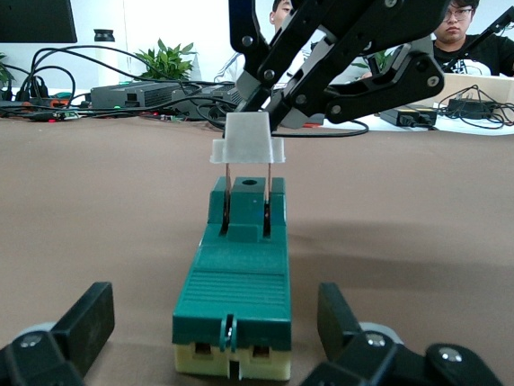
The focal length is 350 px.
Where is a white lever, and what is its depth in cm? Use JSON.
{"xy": [247, 140], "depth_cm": 16.7}
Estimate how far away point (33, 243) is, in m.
0.23
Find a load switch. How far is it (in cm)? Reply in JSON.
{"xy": [238, 288], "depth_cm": 14.0}
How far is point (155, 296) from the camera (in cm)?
17.9
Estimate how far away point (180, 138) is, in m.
0.53
